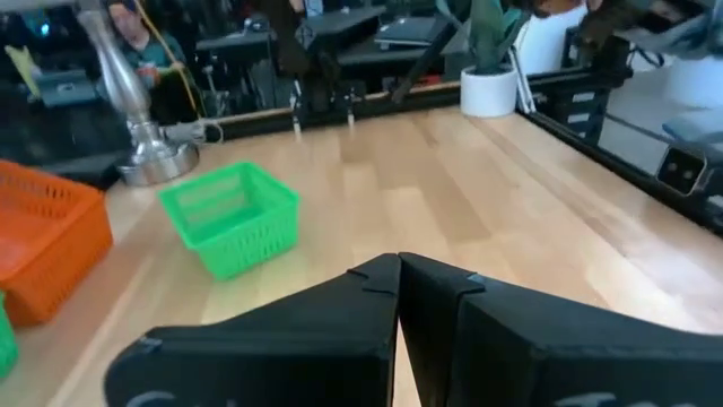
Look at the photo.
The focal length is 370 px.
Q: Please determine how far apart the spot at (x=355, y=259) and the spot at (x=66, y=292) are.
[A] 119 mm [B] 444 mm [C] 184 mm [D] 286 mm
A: [D]
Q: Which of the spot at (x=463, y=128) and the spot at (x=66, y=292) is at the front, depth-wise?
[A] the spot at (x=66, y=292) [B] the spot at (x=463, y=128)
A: [A]
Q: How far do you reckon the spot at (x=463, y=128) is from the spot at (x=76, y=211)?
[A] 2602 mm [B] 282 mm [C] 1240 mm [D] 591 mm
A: [D]
